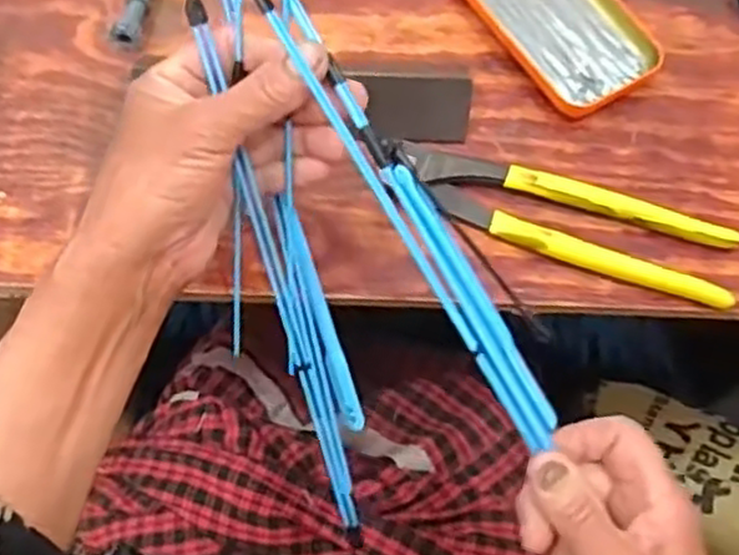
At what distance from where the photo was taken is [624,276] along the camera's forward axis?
445 millimetres

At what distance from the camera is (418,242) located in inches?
14.46

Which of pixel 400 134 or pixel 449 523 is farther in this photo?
pixel 449 523

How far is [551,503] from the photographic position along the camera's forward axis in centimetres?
36.6

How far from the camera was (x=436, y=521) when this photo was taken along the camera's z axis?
23.40 inches

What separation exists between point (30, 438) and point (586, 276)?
296mm

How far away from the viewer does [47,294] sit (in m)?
0.33

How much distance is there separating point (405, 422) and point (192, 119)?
0.37 m

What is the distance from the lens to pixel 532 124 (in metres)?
0.48

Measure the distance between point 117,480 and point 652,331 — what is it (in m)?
0.74

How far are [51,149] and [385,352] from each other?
1.166 ft

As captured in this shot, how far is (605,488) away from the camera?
38.4 centimetres

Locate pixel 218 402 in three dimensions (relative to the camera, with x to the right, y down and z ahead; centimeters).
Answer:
(-11.4, 9.4, 61.3)

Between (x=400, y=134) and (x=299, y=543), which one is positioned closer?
(x=400, y=134)

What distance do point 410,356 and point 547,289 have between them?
29.5 centimetres

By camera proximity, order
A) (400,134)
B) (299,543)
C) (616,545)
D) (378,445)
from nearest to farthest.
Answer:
(616,545) → (400,134) → (299,543) → (378,445)

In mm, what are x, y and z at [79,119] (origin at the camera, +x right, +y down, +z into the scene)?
(-169, -92, 467)

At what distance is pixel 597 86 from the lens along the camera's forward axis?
49.2 centimetres

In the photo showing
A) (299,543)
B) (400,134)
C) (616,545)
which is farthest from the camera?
(299,543)

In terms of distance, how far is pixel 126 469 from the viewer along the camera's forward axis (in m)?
0.61

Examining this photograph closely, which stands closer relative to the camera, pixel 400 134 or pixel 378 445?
pixel 400 134

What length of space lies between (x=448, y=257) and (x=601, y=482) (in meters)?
0.13

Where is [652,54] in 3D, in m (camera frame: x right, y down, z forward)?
(0.173, -0.136, 0.492)
